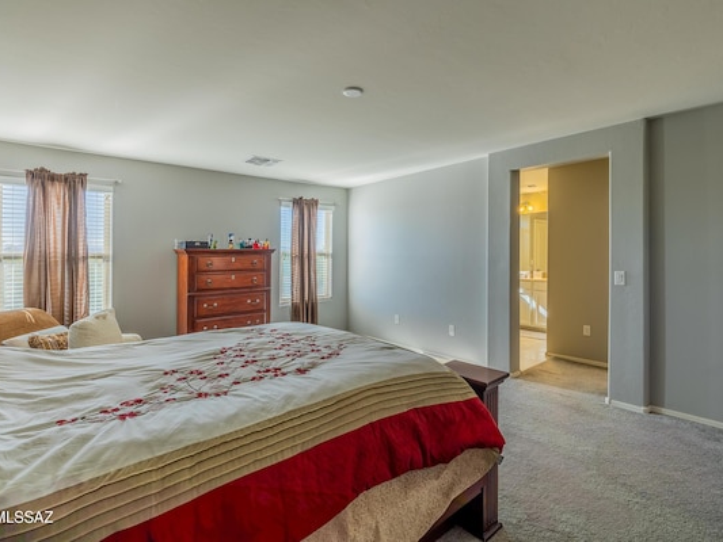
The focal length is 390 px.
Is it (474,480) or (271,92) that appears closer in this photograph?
(474,480)

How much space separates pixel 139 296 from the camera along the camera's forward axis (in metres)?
4.68

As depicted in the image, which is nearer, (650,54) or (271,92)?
(650,54)

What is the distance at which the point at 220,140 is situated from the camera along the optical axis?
3.88 meters

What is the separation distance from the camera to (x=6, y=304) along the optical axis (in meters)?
3.98

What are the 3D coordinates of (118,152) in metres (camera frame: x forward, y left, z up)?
(4.36, 2.63, 1.29)

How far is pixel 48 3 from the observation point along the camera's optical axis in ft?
6.01

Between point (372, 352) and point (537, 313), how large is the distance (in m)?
5.84

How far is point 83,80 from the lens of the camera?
8.57ft

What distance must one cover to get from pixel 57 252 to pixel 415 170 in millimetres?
4177

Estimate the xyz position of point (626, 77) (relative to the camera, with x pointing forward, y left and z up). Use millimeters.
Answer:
(2464, -1711, 1248)

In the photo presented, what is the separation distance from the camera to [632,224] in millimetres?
3273

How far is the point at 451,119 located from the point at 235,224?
10.9 ft

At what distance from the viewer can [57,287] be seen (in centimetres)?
410

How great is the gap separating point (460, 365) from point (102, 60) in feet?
8.97

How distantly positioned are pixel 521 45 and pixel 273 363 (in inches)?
84.3

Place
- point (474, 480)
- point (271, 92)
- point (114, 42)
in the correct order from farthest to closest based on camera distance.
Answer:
point (271, 92), point (114, 42), point (474, 480)

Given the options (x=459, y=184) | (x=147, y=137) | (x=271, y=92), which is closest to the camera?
(x=271, y=92)

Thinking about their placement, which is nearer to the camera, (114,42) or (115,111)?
(114,42)

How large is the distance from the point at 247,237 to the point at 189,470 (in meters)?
4.69

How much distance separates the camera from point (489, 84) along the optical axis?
8.52 ft

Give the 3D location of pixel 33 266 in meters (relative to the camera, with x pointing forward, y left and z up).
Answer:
(4.00, 3.24, 0.05)

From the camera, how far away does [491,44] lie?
2.10 meters
